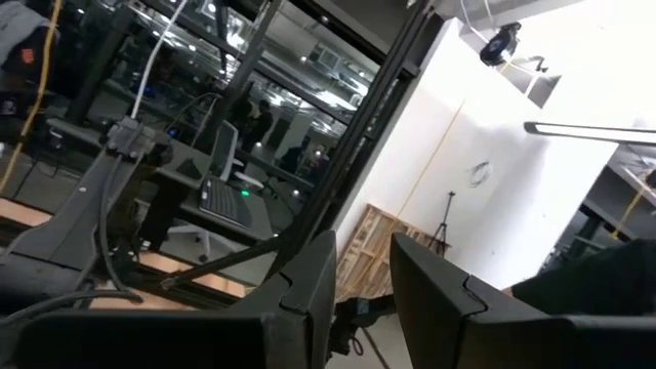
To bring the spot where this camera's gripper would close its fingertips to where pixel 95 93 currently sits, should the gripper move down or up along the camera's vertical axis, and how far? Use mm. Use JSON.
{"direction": "up", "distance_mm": 312}

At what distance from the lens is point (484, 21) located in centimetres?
311.3

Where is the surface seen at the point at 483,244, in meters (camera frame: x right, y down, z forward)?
(1.477, 0.550, 3.206)

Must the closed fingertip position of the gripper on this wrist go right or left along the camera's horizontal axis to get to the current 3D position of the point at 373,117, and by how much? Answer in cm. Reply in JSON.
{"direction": "right", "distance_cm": 8.5}

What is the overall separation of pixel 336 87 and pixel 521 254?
2.481 metres

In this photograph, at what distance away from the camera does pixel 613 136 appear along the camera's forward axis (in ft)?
7.979

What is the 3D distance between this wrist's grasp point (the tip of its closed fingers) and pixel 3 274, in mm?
335

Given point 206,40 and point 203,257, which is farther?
point 206,40

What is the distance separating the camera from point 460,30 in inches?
131.93

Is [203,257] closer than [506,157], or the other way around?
[203,257]

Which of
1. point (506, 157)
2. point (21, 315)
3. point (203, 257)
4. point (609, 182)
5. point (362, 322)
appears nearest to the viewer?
point (21, 315)

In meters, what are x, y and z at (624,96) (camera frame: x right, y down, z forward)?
(2.532, -0.785, 2.829)

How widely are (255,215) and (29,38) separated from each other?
2.374m

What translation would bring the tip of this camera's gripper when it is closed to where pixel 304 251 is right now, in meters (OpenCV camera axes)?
(-0.017, -0.002, -0.022)

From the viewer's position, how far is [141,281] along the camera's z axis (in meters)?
0.692

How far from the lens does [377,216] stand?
3.606m

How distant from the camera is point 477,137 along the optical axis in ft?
10.878

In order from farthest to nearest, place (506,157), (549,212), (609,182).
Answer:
(609,182) → (506,157) → (549,212)

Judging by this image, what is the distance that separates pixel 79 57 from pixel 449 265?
11.996 ft

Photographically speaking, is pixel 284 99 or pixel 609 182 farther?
pixel 609 182

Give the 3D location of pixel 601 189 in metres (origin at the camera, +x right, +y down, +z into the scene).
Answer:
(3.487, 0.017, 4.235)

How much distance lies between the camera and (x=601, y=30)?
104.51 inches

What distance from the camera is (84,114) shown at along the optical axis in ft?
3.361

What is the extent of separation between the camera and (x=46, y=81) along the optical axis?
2.398m

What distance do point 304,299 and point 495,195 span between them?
3.543 m

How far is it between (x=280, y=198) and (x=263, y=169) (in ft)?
1.193

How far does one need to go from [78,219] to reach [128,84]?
3.456m
